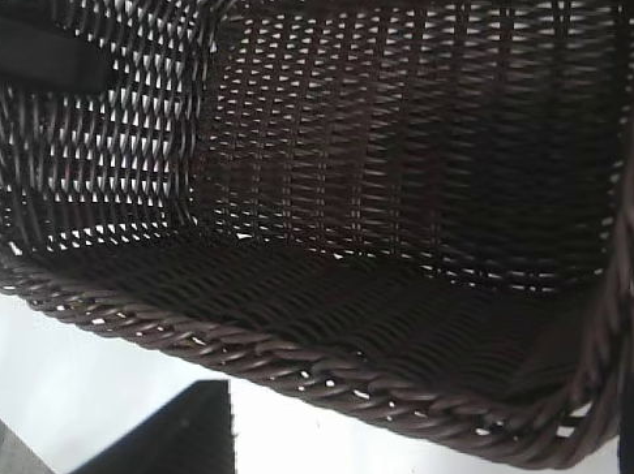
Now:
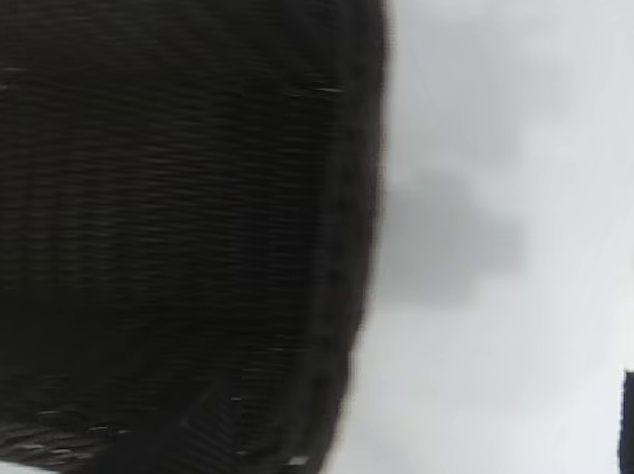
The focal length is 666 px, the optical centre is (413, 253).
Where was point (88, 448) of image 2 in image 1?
[334, 381]
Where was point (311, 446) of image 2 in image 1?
[593, 417]
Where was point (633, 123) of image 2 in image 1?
out of view
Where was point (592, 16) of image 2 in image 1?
out of view
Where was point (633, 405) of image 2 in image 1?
on the gripper
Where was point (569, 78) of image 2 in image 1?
out of view
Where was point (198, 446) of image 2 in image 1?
on the gripper
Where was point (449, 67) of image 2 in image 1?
out of view
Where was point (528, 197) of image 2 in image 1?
out of view
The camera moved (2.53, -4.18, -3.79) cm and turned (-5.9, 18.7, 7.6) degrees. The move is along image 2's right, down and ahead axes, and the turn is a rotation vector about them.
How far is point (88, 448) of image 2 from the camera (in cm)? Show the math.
Same point in image 1: (334, 381)
Lens distortion: small
With the camera's turn undone = (334, 381) rotated by (5.9, -18.7, -7.6) degrees = (115, 345)
Parallax in y = 345 - 448 = -103 px
Pixels from centre = 345 - 253 = 92 px
Depth = (focal length * move down - pixels from centre * move ahead) / parallax = (666 * (-4.18) - 92 * (-3.79)) / (-103) = (-2783.88 - (-348.68)) / (-103) = -2435.2 / (-103) = 23.6 cm
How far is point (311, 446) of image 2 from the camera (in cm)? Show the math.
Same point in image 1: (593, 417)
Lens distortion: small
With the camera's turn undone = (593, 417) rotated by (5.9, -18.7, -7.6) degrees = (385, 331)
Parallax in y = 331 - 446 = -115 px
Pixels from centre = 331 - 253 = 78 px
Depth = (focal length * move down - pixels from centre * move ahead) / parallax = (666 * (-4.18) - 78 * (-3.79)) / (-115) = (-2783.88 - (-295.62)) / (-115) = -2488.26 / (-115) = 21.6 cm
